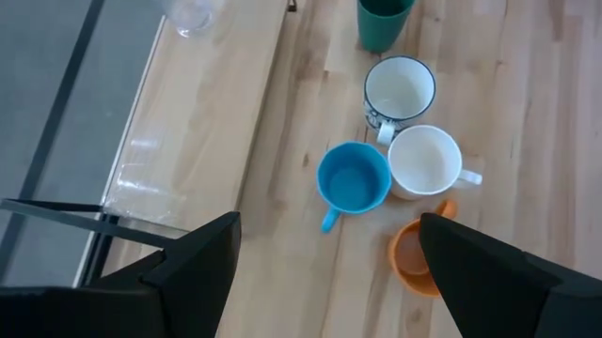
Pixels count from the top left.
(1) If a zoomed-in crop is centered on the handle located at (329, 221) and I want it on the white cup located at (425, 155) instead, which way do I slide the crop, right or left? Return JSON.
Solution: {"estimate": "right"}
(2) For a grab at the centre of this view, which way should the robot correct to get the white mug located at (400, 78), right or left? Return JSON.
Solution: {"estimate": "right"}
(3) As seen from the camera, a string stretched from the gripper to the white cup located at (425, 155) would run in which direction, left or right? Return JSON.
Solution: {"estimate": "right"}
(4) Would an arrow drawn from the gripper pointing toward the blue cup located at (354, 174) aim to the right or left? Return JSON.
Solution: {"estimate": "right"}
